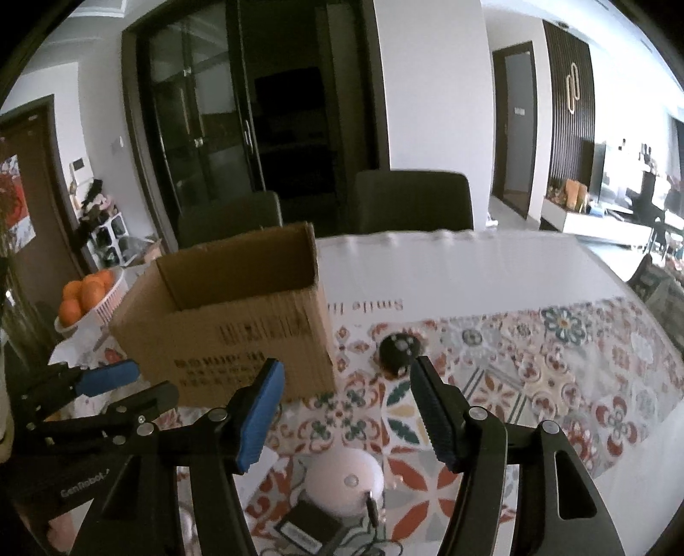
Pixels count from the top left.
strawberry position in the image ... not in the image
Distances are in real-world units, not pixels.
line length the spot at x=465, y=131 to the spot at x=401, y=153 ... 15.4 inches
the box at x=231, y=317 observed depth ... 7.8 inches
